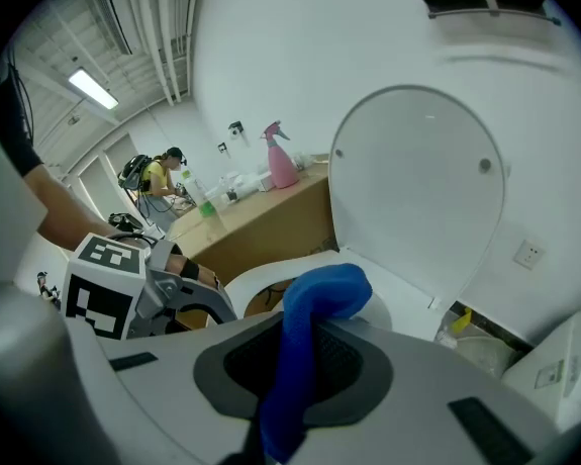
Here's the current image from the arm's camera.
Let me check the distance from pixel 431,178 to pixel 225,145. (in inches) 101.8in.
Pixel 340,337 is how far from the camera? (in inches) 2.6in.
Report the depth value at pixel 386,266. (in inches) 13.4in.
I'd like the distance from the camera to pixel 283,356. (in inches) 3.2in.
At what distance from the camera does pixel 291,190 appear? (in inches) 17.3in.
Give an estimate of the distance between pixel 283,356 and pixel 202,165. (in inches) 142.1in.
Report the depth value at pixel 225,145. (in inches) 82.3in.
